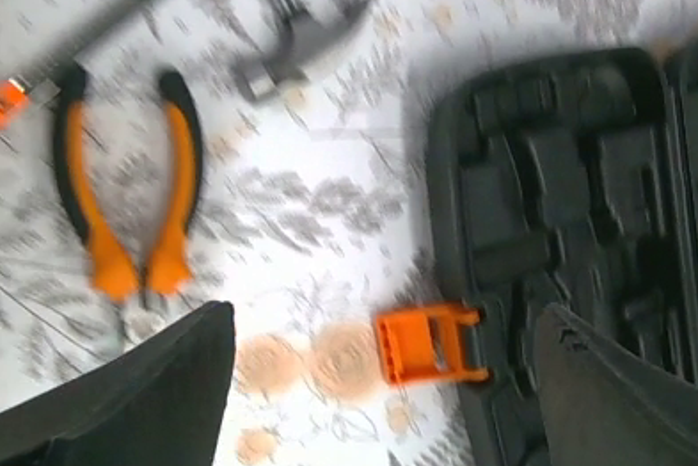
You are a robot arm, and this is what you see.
Operator: Should the TCP slide left or right to align with the black tool case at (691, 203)? Answer in a sentence.
Robot: With the gripper as reference, the black tool case sits to the right.
Operator: left/right distance from the fingertips to the hammer
No need to be exact. Answer in a sentence.
Robot: The left/right displacement of the hammer relative to the tool tip is 0.04 m left.
Operator: Moving forward 0.1 m along where it's aimed, does the hand stay short of the hammer? Write 1 for yes and 0 for no.
Robot: 1
Operator: How far is it, along the gripper's heading, from the fingertips to the black tool case? No need to be exact. Answer in a sentence.
Robot: The remaining forward travel before the fingers are even with the black tool case is 0.18 m.
